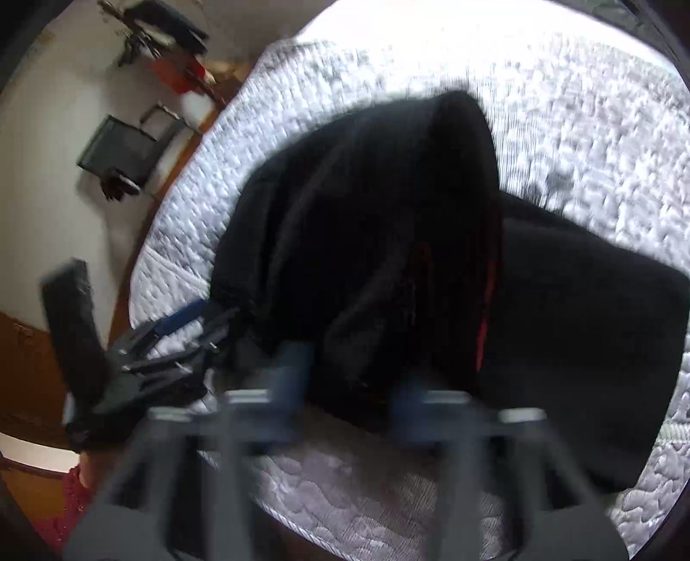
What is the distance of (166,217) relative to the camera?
399mm

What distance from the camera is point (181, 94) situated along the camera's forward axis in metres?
1.30

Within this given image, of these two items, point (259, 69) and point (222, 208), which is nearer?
point (222, 208)

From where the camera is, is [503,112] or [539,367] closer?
[539,367]

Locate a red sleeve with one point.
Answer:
[73, 500]

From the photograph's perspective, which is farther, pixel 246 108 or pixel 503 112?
pixel 246 108

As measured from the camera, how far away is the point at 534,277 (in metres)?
0.13

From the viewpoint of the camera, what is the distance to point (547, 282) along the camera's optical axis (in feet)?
0.42

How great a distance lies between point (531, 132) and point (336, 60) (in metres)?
0.38

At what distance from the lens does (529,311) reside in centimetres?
13.1

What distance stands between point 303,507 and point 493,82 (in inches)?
17.43

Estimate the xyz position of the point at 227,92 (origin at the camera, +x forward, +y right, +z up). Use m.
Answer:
(1.518, -0.943, 1.504)

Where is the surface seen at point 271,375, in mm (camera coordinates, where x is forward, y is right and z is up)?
(85, -26, -31)

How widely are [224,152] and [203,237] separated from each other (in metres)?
0.19

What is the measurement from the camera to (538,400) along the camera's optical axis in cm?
11.4

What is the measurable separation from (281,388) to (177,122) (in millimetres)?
1756

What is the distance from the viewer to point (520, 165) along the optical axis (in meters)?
0.16

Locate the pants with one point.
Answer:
(431,258)

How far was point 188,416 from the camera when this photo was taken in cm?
6.3
